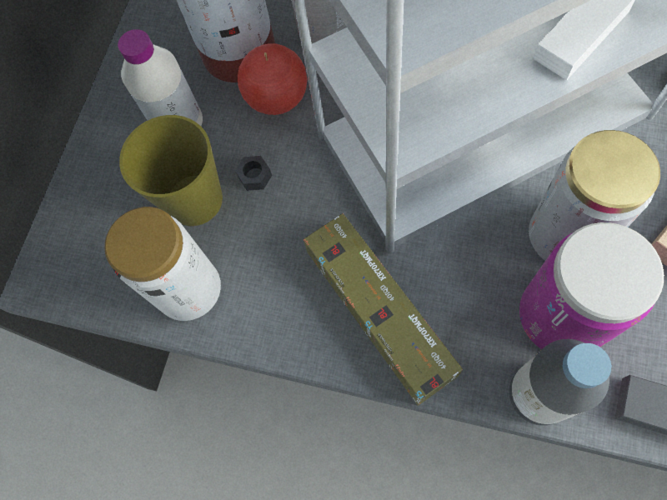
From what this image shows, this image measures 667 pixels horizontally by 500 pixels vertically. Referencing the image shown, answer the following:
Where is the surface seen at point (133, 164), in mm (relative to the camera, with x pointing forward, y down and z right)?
(619, -82, -193)

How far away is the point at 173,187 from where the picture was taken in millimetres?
692

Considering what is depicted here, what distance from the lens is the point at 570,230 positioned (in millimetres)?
552

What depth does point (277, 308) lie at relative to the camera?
2.102 feet

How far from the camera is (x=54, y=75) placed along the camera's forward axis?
0.74 m

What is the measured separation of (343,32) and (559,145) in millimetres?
257

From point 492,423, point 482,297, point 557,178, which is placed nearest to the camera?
point 557,178

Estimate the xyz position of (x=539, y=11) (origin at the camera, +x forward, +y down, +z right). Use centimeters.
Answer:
(39.4, -14.7, 12.7)

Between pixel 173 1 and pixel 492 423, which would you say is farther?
pixel 173 1

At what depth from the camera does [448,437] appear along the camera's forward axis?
1.17m

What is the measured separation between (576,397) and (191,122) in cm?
41.2

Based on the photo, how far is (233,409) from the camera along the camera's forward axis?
4.000 ft

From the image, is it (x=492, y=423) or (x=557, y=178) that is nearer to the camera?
(x=557, y=178)

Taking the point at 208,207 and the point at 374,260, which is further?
the point at 208,207

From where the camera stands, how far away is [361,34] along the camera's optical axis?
1.305 ft

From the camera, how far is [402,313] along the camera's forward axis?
588mm

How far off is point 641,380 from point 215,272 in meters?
0.41

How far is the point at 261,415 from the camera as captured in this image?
121.2 centimetres

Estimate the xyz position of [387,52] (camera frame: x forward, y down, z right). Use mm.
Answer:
(355, -109, 30)

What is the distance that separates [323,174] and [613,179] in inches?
11.68

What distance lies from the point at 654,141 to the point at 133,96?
21.22 inches

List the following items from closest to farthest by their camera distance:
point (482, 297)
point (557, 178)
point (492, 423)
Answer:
point (557, 178) < point (492, 423) < point (482, 297)
